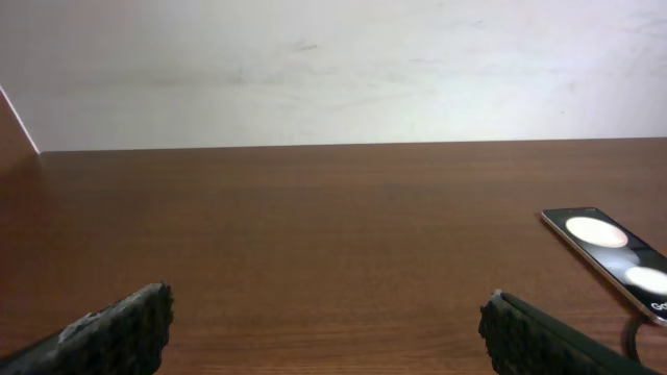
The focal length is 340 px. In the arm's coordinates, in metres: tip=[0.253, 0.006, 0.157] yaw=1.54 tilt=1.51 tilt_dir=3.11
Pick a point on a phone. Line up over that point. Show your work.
Phone: pixel (631, 265)
Spot straight below the gripper: below the picture
Offset right in the picture: about 0.284 m
Offset up in the picture: about 0.180 m
Picture right, in the arm's axes = (cos(yaw), sin(yaw)) = (cos(1.54), sin(1.54)) = (0.031, 1.000)
Picture up, in the arm's axes = (-sin(yaw), cos(yaw)) = (-1.000, 0.031)
Move = offset right * picture right + offset up * picture up = 0.284 * (0.031, 1.000) + 0.180 * (-1.000, 0.031) = (-0.171, 0.290) m
Goal = tip + move = (0.253, 0.006) + (-0.171, 0.290) = (0.082, 0.296) m
Length of the move = sqrt((-0.171)^2 + 0.290^2) = 0.337 m
Lined up already (within 0.02 m)? 0.337 >= 0.02, so no
